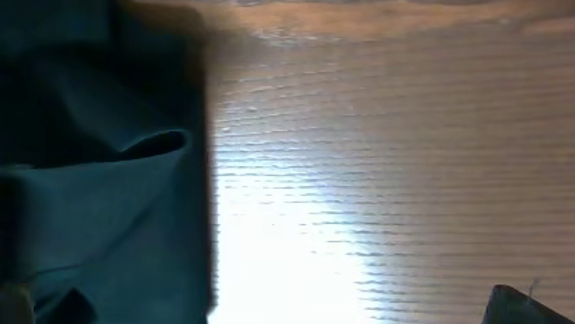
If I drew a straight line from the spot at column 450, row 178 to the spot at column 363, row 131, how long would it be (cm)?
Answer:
4.6 cm.
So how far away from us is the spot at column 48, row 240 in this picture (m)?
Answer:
0.183 m.
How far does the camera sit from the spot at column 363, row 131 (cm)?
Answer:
21.7 cm.
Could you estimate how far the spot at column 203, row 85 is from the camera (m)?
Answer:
0.221 m.
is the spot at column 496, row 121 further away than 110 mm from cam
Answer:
Yes.
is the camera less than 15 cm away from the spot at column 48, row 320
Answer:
No.
